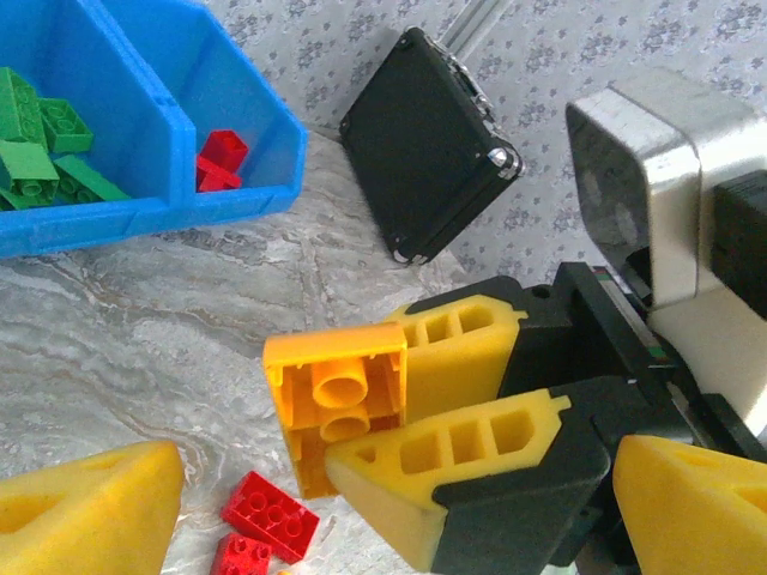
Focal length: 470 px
If the camera pans right, does the red lego @ (261, 512) leave the frame later or earlier than whatever is at the centre right now?
=> earlier
If this image were projected onto a see-through screen, is the blue tray @ (121, 66) on the right or left for viewers behind the screen?
=> right
